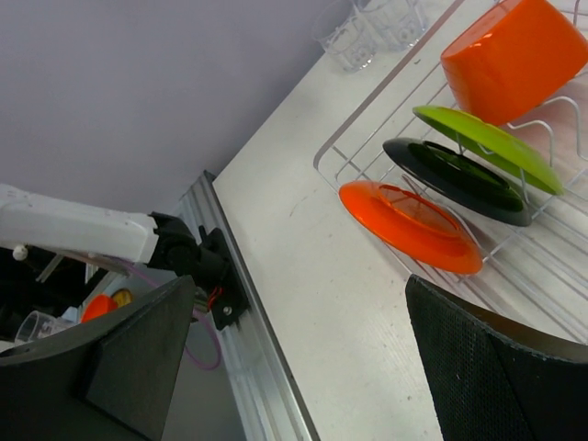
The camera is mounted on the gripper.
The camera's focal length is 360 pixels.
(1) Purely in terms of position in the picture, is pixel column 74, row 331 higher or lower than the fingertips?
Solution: lower
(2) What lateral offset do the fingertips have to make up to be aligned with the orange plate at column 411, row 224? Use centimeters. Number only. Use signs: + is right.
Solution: +9.2
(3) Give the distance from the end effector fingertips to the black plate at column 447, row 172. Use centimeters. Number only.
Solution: 19.7
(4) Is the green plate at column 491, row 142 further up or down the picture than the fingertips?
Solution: up
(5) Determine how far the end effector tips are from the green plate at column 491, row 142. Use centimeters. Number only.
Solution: 19.9
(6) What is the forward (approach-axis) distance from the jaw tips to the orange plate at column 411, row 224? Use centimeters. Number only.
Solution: 11.1
